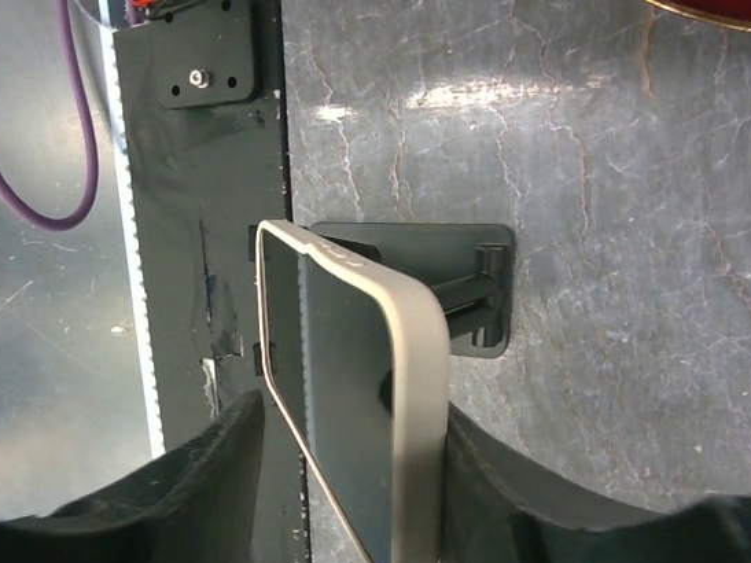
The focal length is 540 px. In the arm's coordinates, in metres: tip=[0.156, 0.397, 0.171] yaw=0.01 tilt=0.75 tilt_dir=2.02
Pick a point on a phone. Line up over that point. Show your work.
Phone: at (363, 322)
Where the gripper would land: (343, 405)
Gap right in the image ≈ 0.012 m
Gap up in the image ≈ 0.028 m
Image right, in the arm's axes = (cos(yaw), sin(yaw)) = (cos(0.01), sin(0.01)) = (1.000, 0.010)
Image up, in the arm's axes = (-sin(yaw), cos(yaw)) = (-0.010, 1.000)
Move = gap right · image right + gap up · image up = 0.012 · (1.000, 0.010) + 0.028 · (-0.010, 1.000) = (0.012, 0.028) m
Goal = tip + move = (0.156, 0.397) + (0.012, 0.028) = (0.168, 0.425) m
Length of the move = √(0.012² + 0.028²) = 0.030 m
Lined up before moving (within 0.02 m)? 0.030 ≥ 0.02, so no
